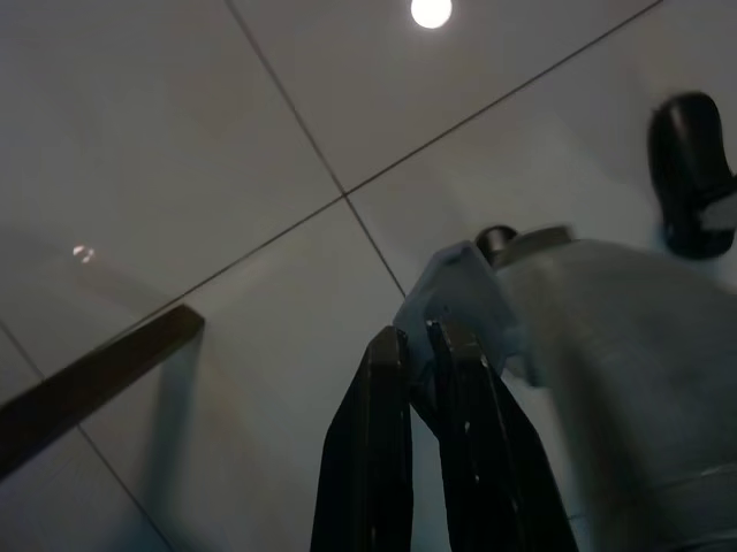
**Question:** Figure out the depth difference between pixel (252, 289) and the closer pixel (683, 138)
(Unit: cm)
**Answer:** Roughly 11 centimetres.

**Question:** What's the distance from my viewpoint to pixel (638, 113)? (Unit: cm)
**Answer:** Roughly 55 centimetres.

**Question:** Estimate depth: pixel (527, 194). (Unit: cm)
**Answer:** Roughly 58 centimetres.

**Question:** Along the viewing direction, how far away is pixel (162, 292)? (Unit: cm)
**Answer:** Roughly 65 centimetres.

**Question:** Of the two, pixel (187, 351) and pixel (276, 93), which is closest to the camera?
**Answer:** Pixel (276, 93).

